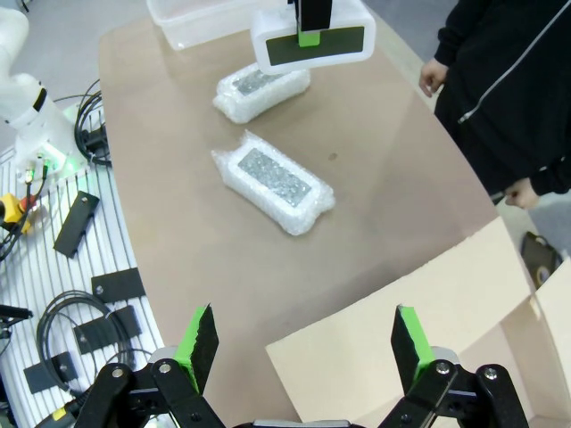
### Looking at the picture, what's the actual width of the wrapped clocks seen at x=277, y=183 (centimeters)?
8.2

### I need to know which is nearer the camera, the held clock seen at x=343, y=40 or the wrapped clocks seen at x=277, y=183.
held clock

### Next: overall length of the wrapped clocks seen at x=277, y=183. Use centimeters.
15.7

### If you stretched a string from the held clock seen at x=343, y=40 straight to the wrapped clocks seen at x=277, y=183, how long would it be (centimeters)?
21.6

